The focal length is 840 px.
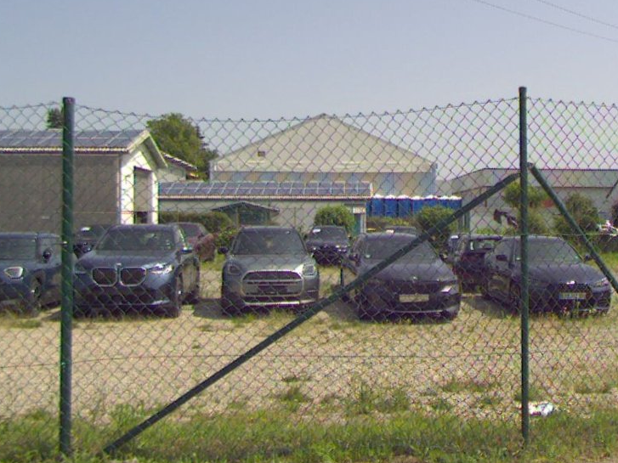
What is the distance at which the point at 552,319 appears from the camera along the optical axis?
1410 cm

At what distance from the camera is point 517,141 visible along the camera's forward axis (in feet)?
15.8

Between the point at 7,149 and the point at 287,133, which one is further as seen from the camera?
the point at 287,133

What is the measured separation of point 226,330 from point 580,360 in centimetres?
549

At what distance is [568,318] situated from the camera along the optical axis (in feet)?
46.6

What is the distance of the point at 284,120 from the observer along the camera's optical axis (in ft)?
249

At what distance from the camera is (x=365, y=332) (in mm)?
13002

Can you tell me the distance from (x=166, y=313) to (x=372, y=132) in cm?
6227

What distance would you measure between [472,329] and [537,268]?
284 centimetres

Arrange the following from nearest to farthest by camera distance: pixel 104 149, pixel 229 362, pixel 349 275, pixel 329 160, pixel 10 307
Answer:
1. pixel 349 275
2. pixel 229 362
3. pixel 10 307
4. pixel 104 149
5. pixel 329 160

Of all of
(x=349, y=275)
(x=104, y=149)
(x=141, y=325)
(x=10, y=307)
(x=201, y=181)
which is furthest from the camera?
(x=201, y=181)

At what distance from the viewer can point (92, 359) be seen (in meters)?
10.5

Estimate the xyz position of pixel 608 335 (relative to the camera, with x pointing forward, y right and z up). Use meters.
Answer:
(12.36, 4.56, -1.53)

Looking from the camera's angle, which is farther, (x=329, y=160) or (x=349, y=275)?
(x=329, y=160)

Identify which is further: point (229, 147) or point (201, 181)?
point (229, 147)

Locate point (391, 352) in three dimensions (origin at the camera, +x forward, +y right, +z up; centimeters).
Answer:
(1107, 112, -154)

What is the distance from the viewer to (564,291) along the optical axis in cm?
1514

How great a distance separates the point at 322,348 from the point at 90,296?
5.39m

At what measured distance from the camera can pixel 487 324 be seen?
13.8 m

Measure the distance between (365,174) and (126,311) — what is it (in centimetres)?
6154

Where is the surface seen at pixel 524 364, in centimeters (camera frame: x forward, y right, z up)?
(999, 264, -156)

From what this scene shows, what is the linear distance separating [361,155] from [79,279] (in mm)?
62065

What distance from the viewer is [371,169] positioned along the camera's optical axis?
7596 cm
